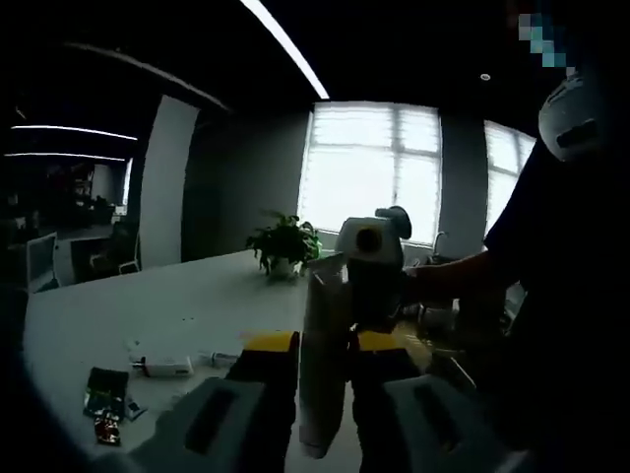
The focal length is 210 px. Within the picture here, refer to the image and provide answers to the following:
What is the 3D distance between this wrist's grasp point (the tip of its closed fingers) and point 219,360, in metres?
0.428

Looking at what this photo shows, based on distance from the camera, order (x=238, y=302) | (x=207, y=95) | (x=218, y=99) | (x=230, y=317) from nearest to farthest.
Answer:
1. (x=230, y=317)
2. (x=238, y=302)
3. (x=207, y=95)
4. (x=218, y=99)

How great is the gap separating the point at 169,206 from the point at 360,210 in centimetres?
261.2

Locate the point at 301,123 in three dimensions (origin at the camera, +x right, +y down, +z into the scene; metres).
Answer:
(-0.243, -1.576, 2.593)

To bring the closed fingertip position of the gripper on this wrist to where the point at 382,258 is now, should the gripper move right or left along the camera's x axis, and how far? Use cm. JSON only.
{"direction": "right", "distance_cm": 6.8}

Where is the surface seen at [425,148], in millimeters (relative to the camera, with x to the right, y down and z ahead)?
(1317, -1089, 2156)

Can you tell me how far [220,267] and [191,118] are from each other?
103.40 inches

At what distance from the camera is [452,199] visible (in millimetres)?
2054

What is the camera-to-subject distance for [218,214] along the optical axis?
3.087 m

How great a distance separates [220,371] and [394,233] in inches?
18.58

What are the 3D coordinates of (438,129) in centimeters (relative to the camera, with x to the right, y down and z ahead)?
(151.8, -135.8, 206.3)

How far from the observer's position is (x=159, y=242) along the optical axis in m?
2.258

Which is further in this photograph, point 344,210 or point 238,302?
point 344,210

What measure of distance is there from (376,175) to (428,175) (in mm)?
658

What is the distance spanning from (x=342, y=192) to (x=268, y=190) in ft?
3.385

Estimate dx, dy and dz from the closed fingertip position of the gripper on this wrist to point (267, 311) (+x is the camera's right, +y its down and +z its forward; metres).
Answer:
(-0.189, 0.228, 0.592)

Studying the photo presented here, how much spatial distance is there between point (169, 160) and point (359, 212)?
8.868 ft

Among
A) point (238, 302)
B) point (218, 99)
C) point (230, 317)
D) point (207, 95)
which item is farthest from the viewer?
point (218, 99)

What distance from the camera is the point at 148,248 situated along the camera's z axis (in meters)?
2.081

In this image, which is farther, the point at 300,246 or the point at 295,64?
the point at 295,64

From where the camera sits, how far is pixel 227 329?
1.815 ft

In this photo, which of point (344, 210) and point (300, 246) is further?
point (344, 210)

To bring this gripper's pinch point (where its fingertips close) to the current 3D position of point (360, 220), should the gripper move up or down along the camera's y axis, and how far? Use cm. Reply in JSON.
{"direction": "up", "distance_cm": 6.8}

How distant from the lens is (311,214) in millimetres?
2733

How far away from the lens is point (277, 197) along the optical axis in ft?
9.083

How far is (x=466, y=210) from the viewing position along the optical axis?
78.64 inches

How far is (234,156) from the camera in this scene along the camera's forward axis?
2.958 m
